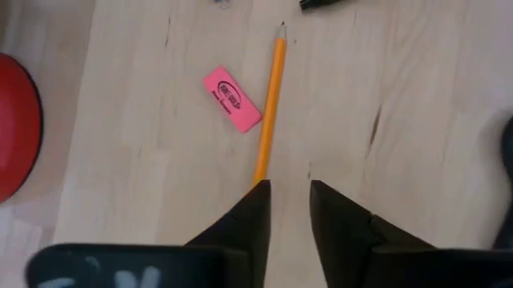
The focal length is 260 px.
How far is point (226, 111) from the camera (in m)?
0.186
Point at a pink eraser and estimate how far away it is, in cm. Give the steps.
Pixel: (232, 98)
Opposite edges: (211, 73), (252, 126)
Size in the image = sqrt((252 - 211)^2 + (126 - 73)^2) = 67 px
True size: about 5.0 cm
Depth = focal length * true size / size in the image = 260 * 5.0 / 67 = 19.4 cm
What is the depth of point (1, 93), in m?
0.197
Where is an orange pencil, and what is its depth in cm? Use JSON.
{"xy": [269, 112], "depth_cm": 18.1}
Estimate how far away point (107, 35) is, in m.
0.214
